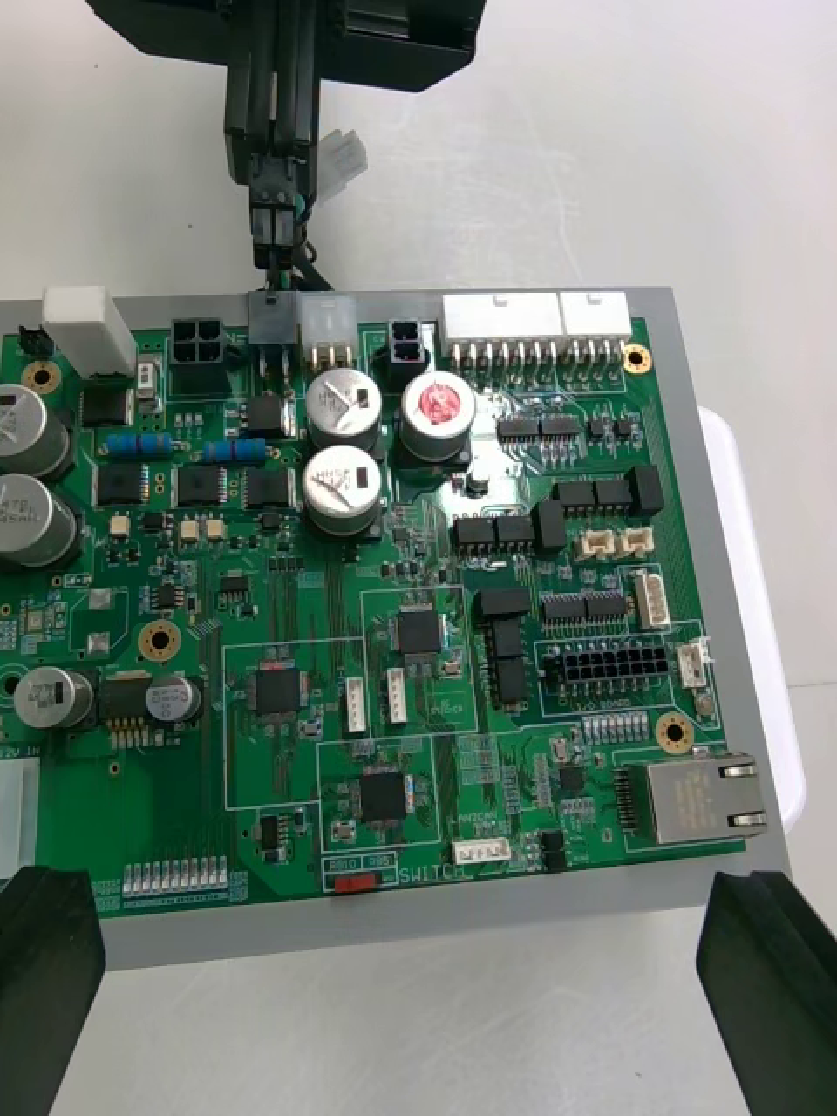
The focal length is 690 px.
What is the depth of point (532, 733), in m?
0.16
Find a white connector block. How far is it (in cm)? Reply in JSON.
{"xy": [88, 332], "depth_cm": 15.3}
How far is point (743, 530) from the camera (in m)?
0.22
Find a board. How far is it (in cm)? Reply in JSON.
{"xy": [379, 707], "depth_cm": 15.7}
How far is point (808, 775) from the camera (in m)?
0.32
